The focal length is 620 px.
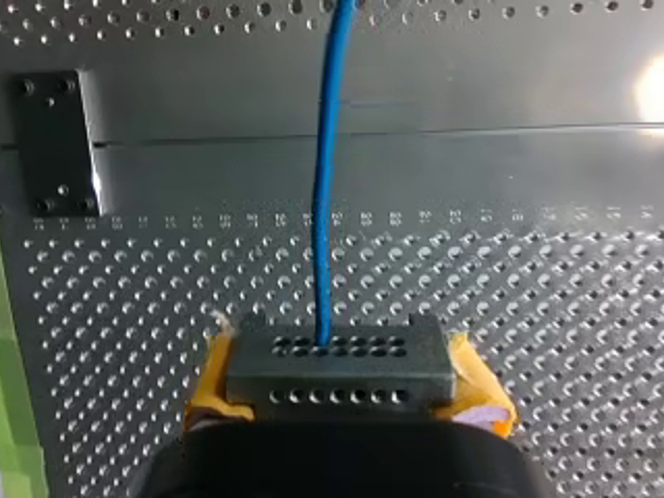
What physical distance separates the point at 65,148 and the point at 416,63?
9.67 inches

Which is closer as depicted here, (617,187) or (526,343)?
(617,187)

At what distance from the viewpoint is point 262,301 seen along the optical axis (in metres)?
0.45

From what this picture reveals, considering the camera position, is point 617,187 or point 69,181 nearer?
point 617,187

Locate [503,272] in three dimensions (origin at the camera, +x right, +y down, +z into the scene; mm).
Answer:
(116, 16, 426)

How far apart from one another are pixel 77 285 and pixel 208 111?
167mm

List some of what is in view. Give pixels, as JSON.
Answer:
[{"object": "cable", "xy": [324, 187]}]

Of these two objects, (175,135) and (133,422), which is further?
(133,422)

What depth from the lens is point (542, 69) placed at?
390mm

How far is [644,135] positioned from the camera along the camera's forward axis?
0.39 m

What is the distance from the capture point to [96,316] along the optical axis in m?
0.47

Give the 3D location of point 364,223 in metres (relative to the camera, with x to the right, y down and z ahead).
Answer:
(0.022, -0.018, 0.429)

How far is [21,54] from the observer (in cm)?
42.7

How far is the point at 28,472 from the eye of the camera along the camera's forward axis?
51.7cm

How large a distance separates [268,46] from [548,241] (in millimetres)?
223

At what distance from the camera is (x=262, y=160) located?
42.6cm

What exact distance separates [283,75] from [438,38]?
0.331 feet

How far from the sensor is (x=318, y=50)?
0.40 metres
